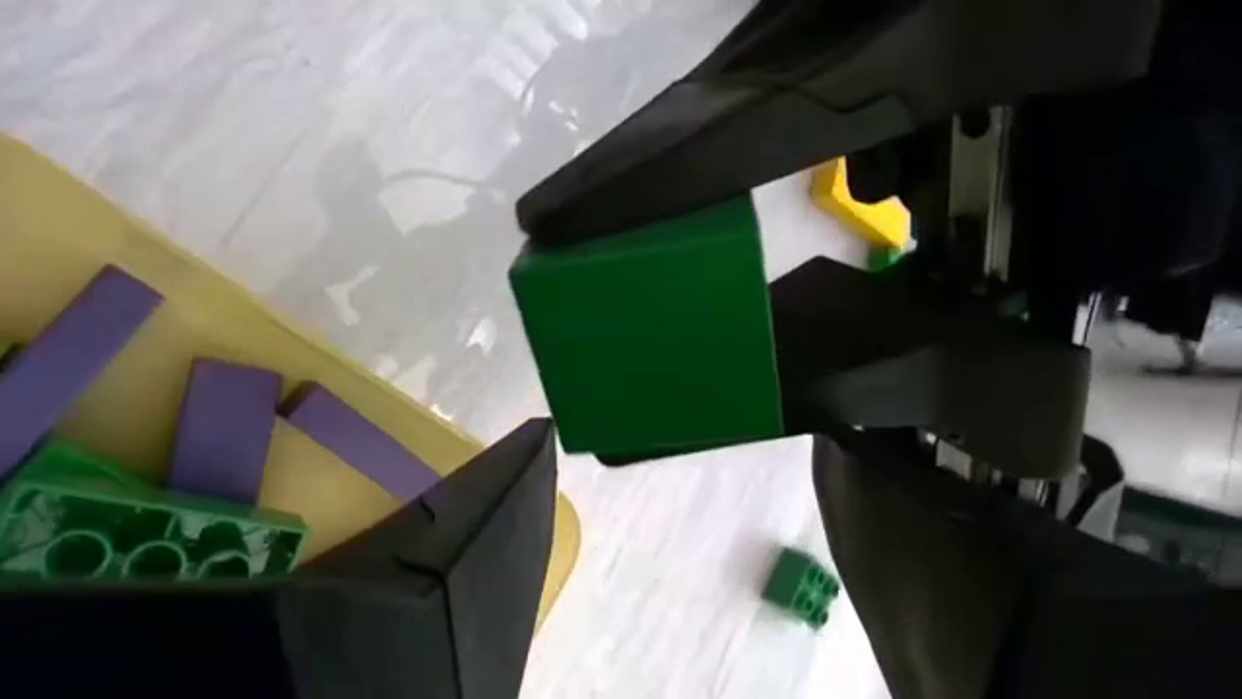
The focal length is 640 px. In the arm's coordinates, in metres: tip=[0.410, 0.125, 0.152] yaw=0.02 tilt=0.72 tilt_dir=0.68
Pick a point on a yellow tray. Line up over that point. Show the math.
Yellow tray: pixel (292, 484)
Where the gripper would land: (417, 421)
Gap right in the image ≈ -0.041 m
Gap up in the image ≈ -0.020 m
Image right, in the arm's axes = (cos(yaw), sin(yaw)) = (cos(0.02), sin(0.02)) = (1.000, 0.020)
Image up, in the arm's axes = (-sin(yaw), cos(yaw)) = (-0.020, 1.000)
Move = gap right * image right + gap up * image up = -0.041 * (1.000, 0.020) + (-0.020) * (-0.020, 1.000) = (-0.041, -0.021) m
New position = tip + move = (0.410, 0.125) + (-0.041, -0.021) = (0.369, 0.104) m
Distance to move = sqrt((-0.041)^2 + (-0.021)^2) = 0.046 m
Lined up to begin with (within 0.02 m)? 0.046 >= 0.02, so no
